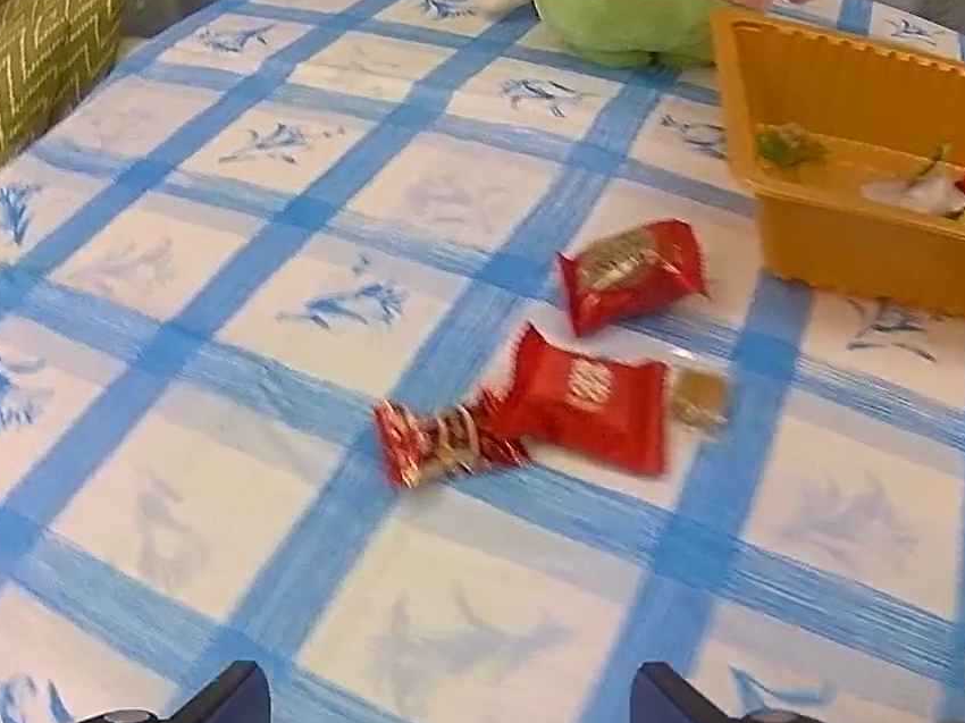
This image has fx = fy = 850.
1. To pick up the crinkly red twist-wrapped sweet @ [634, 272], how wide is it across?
around 3.6 centimetres
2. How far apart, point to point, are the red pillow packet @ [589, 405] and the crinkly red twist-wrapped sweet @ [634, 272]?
around 7.5 centimetres
